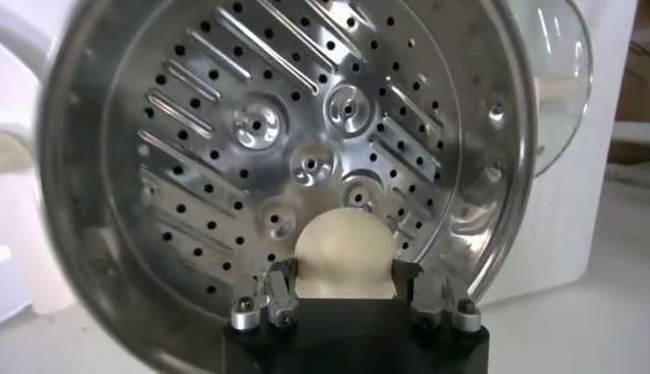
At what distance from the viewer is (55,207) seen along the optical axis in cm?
15.7

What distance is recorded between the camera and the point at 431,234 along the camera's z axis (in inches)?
12.21

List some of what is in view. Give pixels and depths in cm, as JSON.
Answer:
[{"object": "perforated tray", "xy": [283, 152], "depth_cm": 25.2}]

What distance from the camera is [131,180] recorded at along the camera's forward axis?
0.218 metres

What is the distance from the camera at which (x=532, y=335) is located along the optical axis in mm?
504

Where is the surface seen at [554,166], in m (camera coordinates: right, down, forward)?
(0.373, -0.037, 0.546)

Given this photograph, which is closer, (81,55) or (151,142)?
(81,55)

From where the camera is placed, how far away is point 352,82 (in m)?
0.257

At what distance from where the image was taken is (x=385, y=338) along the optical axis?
5.37 inches

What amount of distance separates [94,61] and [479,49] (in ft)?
0.790

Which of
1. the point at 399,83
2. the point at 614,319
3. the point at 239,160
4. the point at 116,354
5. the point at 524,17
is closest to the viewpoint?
the point at 239,160

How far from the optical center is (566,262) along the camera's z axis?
2.017 ft

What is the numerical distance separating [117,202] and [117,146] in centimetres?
3.5

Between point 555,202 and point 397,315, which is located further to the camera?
point 555,202

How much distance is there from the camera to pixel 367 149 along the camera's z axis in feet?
0.900

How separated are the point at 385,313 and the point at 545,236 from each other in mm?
555

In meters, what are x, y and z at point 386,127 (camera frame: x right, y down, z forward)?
(0.048, -0.050, 0.275)

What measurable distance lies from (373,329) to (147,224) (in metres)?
0.174
